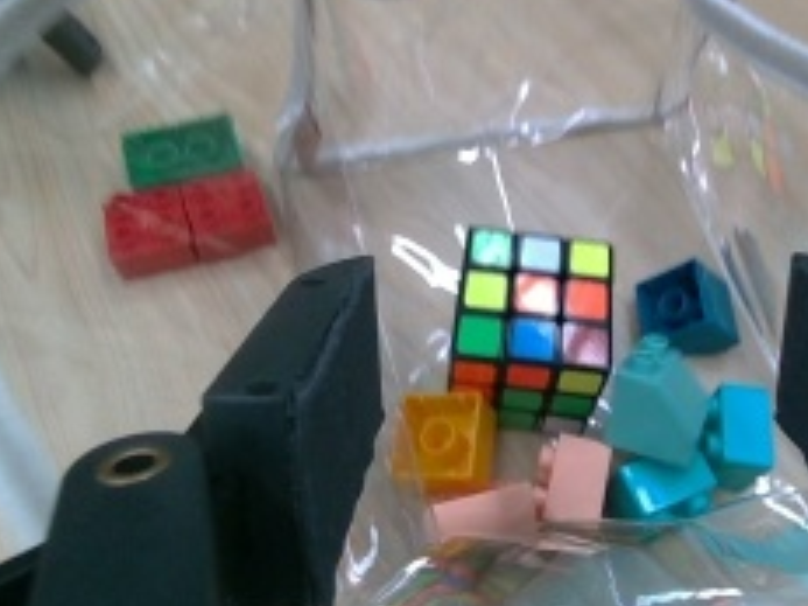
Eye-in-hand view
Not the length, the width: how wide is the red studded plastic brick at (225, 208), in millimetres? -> About 31 millimeters.
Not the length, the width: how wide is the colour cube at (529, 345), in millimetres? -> About 55 millimeters.
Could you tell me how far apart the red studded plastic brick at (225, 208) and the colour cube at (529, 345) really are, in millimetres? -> About 152 millimeters.
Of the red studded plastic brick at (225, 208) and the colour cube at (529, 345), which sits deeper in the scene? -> The red studded plastic brick.
